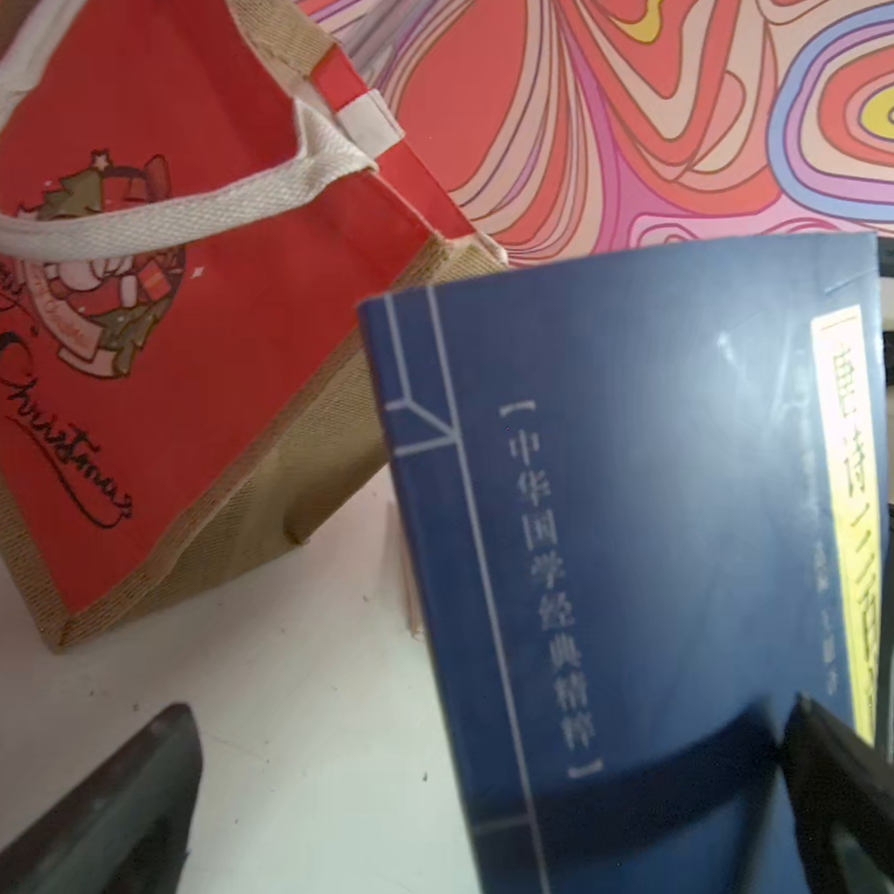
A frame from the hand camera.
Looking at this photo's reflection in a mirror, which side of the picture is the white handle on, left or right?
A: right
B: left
A
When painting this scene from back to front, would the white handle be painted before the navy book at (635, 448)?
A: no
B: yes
B
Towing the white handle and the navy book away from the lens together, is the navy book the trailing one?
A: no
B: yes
B
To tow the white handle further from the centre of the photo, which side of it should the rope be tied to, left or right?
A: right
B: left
B
